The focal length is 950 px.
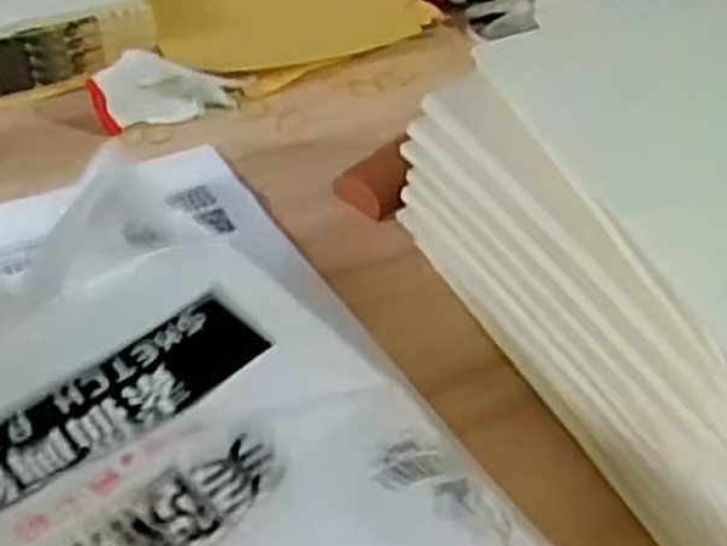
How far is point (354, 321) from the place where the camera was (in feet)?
2.610

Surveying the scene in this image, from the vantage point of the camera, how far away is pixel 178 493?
0.519 m

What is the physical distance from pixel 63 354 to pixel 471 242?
0.353m

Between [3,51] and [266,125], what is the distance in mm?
286

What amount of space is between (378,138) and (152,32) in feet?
0.933

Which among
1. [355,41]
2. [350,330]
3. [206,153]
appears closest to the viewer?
[350,330]

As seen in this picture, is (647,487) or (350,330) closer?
(647,487)

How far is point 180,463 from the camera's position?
0.530 m

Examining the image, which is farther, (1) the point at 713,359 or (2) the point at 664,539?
(2) the point at 664,539

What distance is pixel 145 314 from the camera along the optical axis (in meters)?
0.641

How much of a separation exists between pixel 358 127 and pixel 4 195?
1.229 feet

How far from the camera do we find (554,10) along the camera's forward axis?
2.674ft

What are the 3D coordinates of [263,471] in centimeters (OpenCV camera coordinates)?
(-5.6, 11.1, 52.5)

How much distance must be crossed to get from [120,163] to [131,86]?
0.272m

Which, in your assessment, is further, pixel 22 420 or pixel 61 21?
pixel 61 21

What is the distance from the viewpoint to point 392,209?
2.952ft

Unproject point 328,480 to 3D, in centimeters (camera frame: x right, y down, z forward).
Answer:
(-1.8, 11.1, 49.8)

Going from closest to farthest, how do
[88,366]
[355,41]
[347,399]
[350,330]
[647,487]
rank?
[347,399], [88,366], [647,487], [350,330], [355,41]

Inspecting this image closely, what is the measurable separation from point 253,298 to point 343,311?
173 millimetres

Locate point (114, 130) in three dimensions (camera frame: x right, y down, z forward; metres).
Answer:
(-0.258, -0.147, 0.983)

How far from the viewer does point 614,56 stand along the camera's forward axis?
2.709ft

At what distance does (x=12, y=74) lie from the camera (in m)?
1.009

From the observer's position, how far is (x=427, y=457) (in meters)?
0.497
